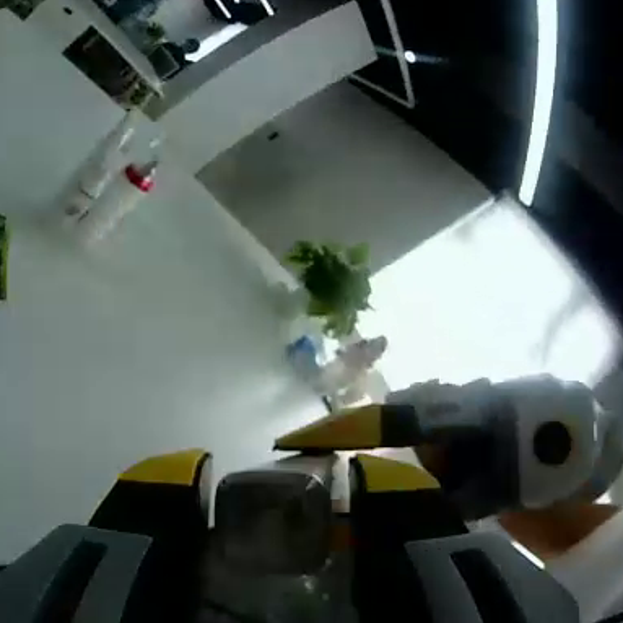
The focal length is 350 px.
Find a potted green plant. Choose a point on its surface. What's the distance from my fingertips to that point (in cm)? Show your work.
Where the fingertips would meet: pixel (276, 431), depth: about 12.4 cm
Potted green plant: pixel (334, 274), depth: about 123.2 cm
Ahead = object depth - fingertip depth = 123.2 - 12.4 = 110.8 cm
Right of the fingertips: about 18.6 cm
Down from the fingertips: about -14.0 cm
Total distance = sqrt(ahead^2 + right^2 + down^2) = sqrt(110.8^2 + 18.6^2 + (-14.0)^2) = 113.2 cm
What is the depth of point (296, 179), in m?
3.179
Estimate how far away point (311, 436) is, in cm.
13.3
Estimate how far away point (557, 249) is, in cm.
212.2
